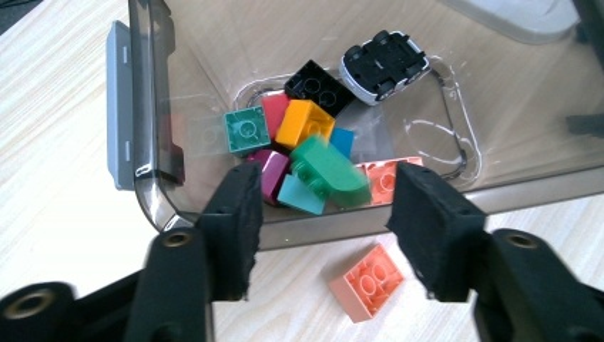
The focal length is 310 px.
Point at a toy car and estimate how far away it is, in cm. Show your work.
Pixel: (385, 66)
Edge pixels: (367, 40), (398, 90)
Size in pixels = sqrt((398 - 367)**2 + (90 - 40)**2) = 59 px
Physical size ~ 4.5 cm
Distance = focal length * physical size / size in pixels = 310 * 4.5 / 59 = 23.6 cm
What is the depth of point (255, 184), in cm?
9.4
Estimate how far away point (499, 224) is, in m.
0.242
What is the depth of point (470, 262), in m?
0.075
